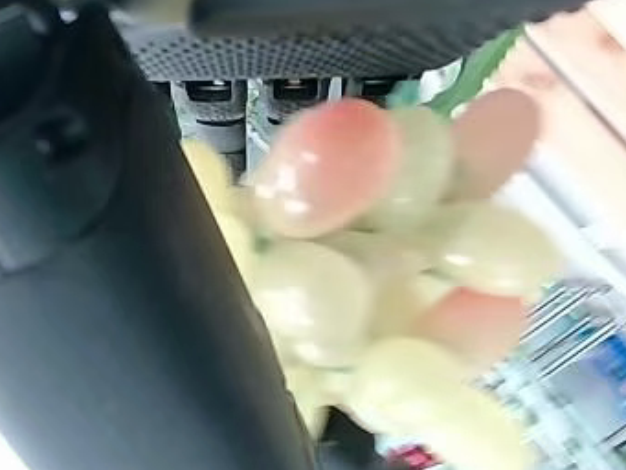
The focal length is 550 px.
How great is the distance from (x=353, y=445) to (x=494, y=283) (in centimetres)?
7.7

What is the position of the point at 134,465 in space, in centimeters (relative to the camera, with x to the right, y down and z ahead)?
(-2.6, 3.3, 7.6)

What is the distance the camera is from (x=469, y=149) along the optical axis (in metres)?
0.139

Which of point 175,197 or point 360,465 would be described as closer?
point 175,197

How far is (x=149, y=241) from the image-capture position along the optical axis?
0.066 m

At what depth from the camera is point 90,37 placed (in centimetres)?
6.0

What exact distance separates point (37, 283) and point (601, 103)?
2.237 feet

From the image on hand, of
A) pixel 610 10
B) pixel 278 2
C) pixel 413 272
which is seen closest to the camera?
pixel 278 2

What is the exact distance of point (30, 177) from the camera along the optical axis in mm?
56

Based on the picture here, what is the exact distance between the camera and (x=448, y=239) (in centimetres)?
13.8

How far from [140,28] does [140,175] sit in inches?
0.79

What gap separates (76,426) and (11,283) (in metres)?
0.024

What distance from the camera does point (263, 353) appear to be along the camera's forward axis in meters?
0.088

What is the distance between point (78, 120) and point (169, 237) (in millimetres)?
19

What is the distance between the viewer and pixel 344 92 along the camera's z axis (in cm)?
11.9

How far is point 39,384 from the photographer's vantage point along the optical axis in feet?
0.223

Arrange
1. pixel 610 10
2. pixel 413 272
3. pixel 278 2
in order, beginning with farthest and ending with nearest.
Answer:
pixel 610 10 → pixel 413 272 → pixel 278 2

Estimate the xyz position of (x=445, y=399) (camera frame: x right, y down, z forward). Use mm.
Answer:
(31, 39, 139)

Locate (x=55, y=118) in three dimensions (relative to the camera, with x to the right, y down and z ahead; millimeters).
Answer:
(-27, -13, 56)

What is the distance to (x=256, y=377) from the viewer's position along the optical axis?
86 millimetres

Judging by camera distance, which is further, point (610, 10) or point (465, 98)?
point (610, 10)

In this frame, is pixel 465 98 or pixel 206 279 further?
pixel 465 98
